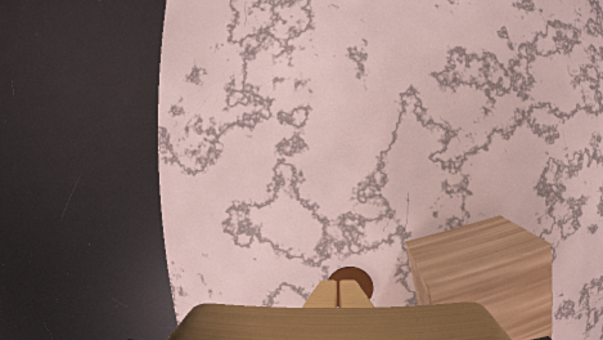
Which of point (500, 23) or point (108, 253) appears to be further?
point (108, 253)

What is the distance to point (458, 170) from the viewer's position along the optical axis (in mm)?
158

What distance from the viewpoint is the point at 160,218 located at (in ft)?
0.61

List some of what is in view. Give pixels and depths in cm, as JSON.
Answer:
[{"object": "cube", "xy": [489, 273], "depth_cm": 10.8}]

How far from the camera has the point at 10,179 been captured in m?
0.21

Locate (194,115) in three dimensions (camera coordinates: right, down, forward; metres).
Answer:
(-0.058, -0.030, 0.176)

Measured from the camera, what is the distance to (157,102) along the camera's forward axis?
0.586 feet

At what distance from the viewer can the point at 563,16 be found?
0.456 ft

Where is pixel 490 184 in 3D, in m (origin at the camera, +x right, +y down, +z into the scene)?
(0.098, 0.007, 0.156)

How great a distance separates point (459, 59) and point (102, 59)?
20.9 cm

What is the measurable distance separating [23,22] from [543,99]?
0.37 m

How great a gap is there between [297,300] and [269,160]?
0.08m

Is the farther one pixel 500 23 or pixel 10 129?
pixel 10 129

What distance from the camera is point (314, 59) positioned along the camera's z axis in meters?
0.16

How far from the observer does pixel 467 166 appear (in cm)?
15.7

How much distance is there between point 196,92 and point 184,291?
4.54 inches

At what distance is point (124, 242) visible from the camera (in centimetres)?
19.1
